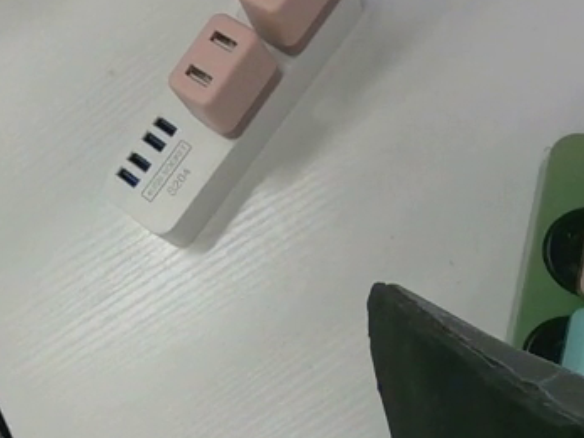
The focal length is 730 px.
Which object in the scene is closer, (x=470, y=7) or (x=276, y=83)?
(x=276, y=83)

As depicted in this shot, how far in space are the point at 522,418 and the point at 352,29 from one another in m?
0.314

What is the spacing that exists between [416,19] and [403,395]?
279mm

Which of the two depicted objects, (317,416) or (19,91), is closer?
(317,416)

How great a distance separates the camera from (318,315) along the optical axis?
1.164 feet

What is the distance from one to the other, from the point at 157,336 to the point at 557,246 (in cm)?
18.8

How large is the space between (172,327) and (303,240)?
0.080m

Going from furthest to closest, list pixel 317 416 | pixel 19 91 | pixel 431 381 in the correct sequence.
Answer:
1. pixel 19 91
2. pixel 317 416
3. pixel 431 381

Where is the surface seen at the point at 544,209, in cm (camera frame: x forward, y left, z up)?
(32.1, -10.1, 0.4)

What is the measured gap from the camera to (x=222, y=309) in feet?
1.194

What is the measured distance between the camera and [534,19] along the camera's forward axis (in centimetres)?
36.5

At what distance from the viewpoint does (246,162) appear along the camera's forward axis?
1.217ft

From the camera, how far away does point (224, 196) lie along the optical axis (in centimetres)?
37.1

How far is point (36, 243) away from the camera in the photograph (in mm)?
391

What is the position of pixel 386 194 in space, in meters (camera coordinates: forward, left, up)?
(0.361, -0.043, 0.012)

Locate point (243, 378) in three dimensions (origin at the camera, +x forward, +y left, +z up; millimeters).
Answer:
(355, 25, -77)

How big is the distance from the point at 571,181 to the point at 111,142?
0.226 meters

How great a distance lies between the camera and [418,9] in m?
0.377

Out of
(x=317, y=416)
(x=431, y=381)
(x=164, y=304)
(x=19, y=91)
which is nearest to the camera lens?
(x=431, y=381)

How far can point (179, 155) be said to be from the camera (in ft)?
1.156

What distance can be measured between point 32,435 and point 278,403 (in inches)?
5.25

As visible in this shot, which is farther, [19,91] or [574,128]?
[19,91]

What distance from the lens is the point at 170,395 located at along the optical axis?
0.359m
